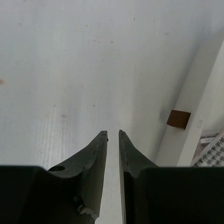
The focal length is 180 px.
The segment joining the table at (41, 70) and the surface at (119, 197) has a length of 213 mm.
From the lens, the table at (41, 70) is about 262 mm away.
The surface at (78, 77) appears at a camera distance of 262 mm.
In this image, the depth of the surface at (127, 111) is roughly 262 mm.
